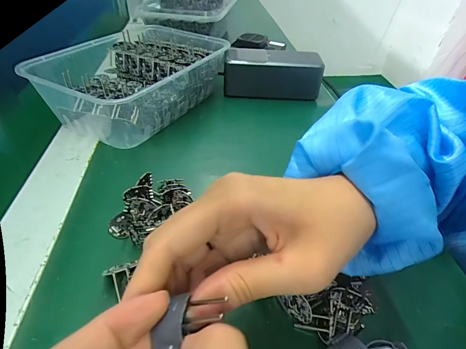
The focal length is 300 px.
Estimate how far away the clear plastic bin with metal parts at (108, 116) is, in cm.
36.6
